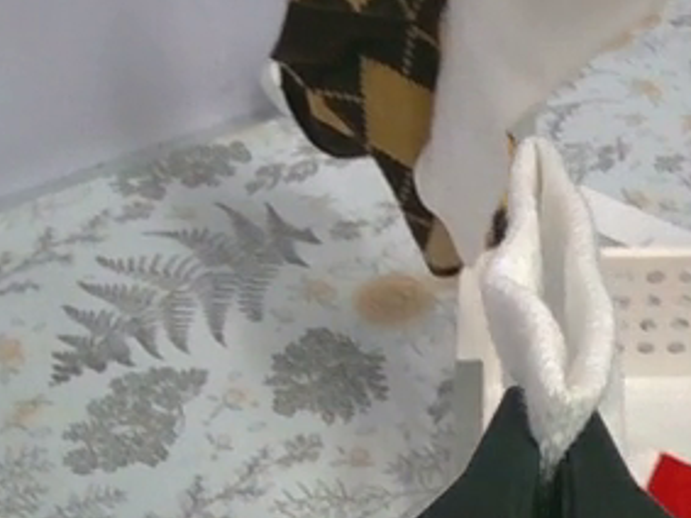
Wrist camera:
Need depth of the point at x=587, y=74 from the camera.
approx. 70.4 centimeters
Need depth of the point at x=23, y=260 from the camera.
approx. 61.7 centimeters
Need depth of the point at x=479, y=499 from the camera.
approx. 10.3 centimeters
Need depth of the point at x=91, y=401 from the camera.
approx. 54.0 centimeters
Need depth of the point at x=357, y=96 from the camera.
approx. 41.0 centimeters
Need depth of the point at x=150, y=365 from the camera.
approx. 55.1 centimeters
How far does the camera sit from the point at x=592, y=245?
approx. 14.4 centimeters
